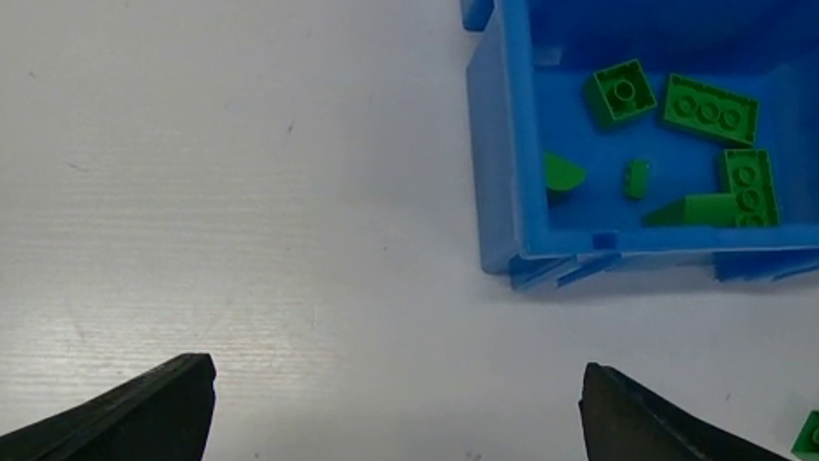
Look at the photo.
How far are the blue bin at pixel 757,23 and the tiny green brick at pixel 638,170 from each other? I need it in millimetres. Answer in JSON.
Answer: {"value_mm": 102}
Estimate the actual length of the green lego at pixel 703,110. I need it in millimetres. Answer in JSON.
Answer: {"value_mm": 64}
